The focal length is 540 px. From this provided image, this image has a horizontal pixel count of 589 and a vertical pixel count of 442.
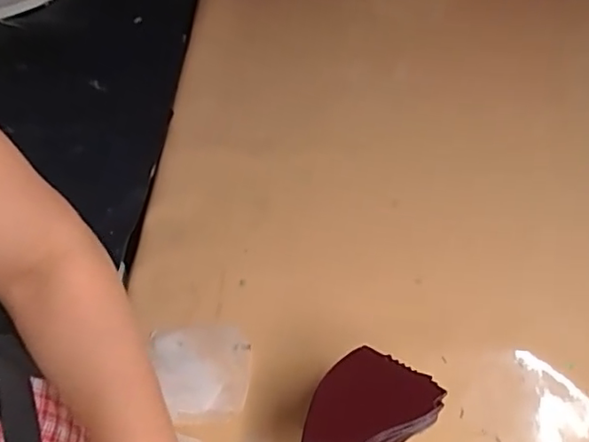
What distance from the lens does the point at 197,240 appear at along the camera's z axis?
600 millimetres

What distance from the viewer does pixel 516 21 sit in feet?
2.480

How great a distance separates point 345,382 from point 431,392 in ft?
0.224

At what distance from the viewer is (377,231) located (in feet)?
1.984

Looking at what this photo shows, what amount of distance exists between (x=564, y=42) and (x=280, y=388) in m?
0.621

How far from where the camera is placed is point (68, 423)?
1.367 ft

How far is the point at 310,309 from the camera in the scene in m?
0.546

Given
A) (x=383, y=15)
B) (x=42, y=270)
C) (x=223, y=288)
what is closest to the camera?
(x=42, y=270)

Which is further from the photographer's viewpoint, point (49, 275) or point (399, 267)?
point (399, 267)

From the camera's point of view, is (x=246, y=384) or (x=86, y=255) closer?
(x=86, y=255)

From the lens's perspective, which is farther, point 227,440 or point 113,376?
point 227,440

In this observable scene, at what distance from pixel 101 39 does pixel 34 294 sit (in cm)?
54.1

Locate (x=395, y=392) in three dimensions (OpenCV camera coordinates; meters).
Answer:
(0.081, 0.132, 0.427)

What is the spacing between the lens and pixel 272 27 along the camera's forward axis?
0.883 metres

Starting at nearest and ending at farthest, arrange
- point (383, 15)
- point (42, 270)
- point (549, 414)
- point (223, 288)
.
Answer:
point (42, 270), point (549, 414), point (223, 288), point (383, 15)

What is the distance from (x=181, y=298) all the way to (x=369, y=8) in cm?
55.9

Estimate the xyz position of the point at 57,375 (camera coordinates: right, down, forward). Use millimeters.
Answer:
(-145, 95, 370)

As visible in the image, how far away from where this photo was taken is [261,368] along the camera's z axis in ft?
1.693

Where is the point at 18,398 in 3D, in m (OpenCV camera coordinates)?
(-0.178, 0.114, 0.393)

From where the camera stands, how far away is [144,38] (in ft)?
2.618

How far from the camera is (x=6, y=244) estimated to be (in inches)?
12.91

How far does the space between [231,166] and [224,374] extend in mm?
254

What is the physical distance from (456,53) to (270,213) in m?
0.409
